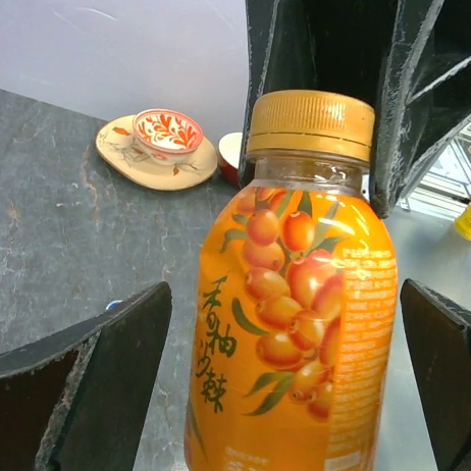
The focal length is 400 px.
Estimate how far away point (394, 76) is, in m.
0.120
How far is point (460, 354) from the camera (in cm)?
9.7
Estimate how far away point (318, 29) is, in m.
0.169
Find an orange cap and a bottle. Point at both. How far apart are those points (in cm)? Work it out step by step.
Orange cap: at (291, 118), depth ≈ 11.0 cm
Bottle: at (298, 289), depth ≈ 9.9 cm
Difference across the image ≈ 4.6 cm
Depth difference = 11.0 − 9.9 = 1.1 cm
Distance = √(difference across the image² + depth difference²) = √(4.6² + 1.1²) = 4.7 cm
